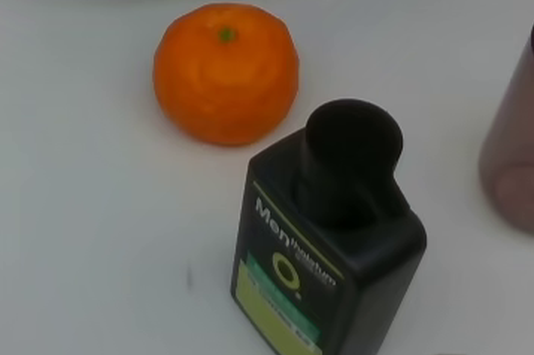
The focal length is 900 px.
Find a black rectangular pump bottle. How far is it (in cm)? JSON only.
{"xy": [331, 239], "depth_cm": 31.5}
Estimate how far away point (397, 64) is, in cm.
50.3
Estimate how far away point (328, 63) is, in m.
0.504
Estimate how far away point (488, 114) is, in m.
0.482
